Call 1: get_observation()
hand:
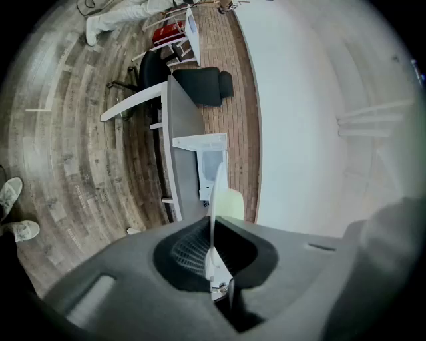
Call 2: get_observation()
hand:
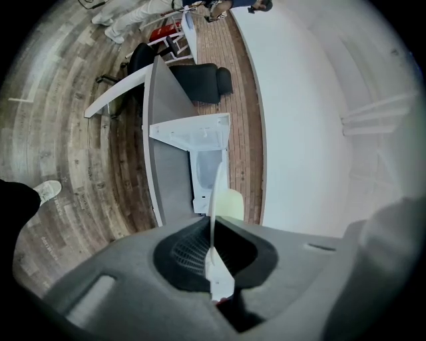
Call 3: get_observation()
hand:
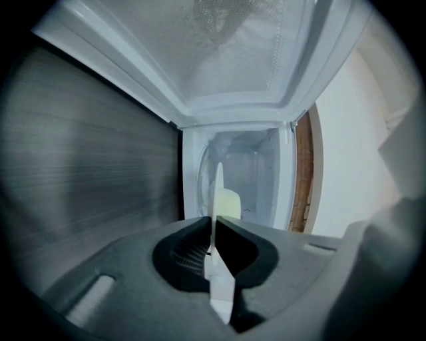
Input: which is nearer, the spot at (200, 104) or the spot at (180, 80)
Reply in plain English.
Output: The spot at (180, 80) is in front.
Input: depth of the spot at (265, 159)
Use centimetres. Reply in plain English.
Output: Roughly 32.0 cm.
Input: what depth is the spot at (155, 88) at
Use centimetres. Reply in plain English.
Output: 9.5 cm or so.
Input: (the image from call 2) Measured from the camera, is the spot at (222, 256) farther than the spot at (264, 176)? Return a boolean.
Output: false
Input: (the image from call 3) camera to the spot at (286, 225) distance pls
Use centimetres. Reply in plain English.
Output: About 17.1 cm.
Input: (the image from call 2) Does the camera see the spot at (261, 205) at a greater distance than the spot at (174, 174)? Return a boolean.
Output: true
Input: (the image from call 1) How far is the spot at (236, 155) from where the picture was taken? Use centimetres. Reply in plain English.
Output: It's 124.5 cm away.
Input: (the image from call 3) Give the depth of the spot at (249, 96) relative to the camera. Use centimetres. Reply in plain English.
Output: Somewhere near 11.9 cm.
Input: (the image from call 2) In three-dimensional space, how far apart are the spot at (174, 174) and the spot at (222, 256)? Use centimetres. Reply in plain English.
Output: Just about 42.7 cm.
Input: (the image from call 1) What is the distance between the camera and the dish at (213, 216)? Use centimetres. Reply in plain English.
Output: Looks like 9.8 cm.
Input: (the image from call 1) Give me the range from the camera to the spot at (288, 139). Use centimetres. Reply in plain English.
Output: The camera is 100.5 cm from the spot at (288, 139).
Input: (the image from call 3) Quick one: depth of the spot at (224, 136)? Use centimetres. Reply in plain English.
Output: About 35.4 cm from the camera.
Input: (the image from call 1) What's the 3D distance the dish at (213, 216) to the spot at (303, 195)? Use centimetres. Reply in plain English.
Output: It's about 166.9 cm.
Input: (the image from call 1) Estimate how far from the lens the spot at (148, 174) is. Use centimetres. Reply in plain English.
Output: Maybe 119.6 cm.
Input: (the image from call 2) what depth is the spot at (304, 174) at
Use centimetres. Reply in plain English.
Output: That's 91.9 cm.
